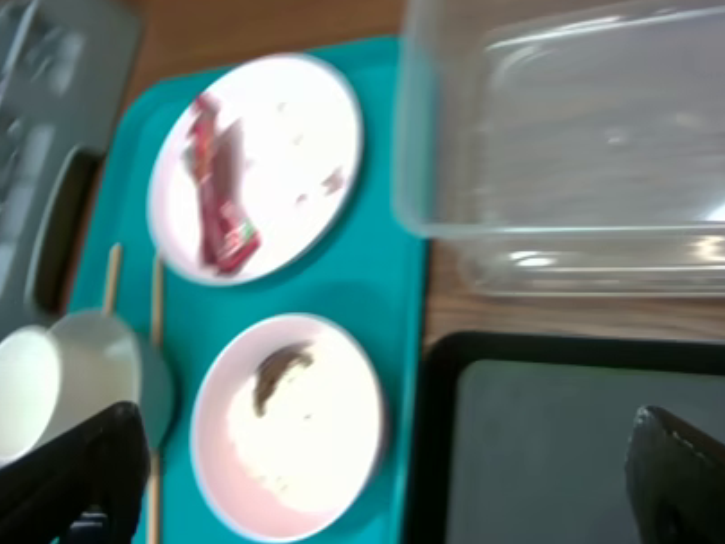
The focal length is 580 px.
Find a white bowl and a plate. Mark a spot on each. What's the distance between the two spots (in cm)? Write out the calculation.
White bowl: at (248, 505), depth: about 32.5 cm
Plate: at (284, 96), depth: about 46.1 cm
Gap across the image: about 25.9 cm
Depth gap = 46.1 - 32.5 = 13.6 cm
Straight-line distance = sqrt(gap across the image^2 + depth gap^2) = sqrt(25.9^2 + 13.6^2) = 29.3 cm
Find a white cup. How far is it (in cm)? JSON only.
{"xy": [69, 368], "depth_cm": 34.0}
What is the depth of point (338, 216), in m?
0.41
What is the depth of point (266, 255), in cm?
41.7
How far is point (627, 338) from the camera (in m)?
0.31
